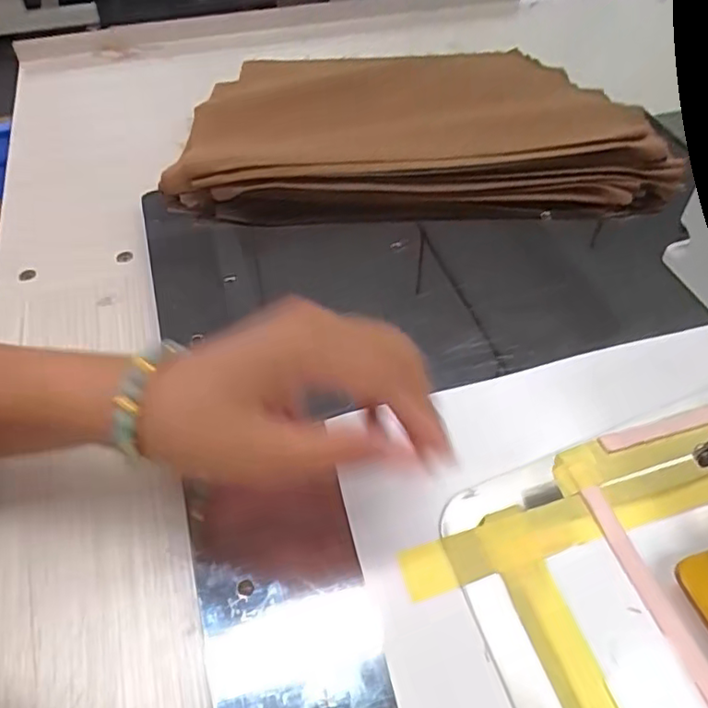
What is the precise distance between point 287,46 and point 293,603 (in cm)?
62.8

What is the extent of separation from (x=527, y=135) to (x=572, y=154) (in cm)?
7.9

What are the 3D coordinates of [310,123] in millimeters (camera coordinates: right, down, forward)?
(-40, -212, 562)

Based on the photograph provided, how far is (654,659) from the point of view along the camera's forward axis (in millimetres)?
263

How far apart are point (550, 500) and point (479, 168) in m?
0.261

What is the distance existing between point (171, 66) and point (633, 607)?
0.674 m

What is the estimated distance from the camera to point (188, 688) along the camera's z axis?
0.263 meters

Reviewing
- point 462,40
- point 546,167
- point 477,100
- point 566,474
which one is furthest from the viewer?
point 462,40

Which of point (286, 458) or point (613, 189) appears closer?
point (286, 458)

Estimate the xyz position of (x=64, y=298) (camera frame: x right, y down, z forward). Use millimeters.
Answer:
(-200, -39, 422)

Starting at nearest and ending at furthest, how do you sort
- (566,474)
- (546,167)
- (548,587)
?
(548,587) < (566,474) < (546,167)

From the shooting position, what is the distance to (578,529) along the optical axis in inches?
11.86

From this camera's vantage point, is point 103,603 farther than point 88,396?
Yes

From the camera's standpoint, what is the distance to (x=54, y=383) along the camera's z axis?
263 mm

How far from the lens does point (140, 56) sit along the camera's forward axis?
670 mm

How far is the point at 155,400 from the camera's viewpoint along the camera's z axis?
0.816ft

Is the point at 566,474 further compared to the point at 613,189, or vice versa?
the point at 613,189

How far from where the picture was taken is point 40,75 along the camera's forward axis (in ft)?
2.195

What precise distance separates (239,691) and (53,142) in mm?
712

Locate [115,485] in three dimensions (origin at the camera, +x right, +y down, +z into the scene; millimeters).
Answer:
(-127, 70, 325)

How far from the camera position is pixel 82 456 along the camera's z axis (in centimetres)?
32.1

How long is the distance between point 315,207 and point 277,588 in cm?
29.2

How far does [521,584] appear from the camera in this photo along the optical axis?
0.928 feet
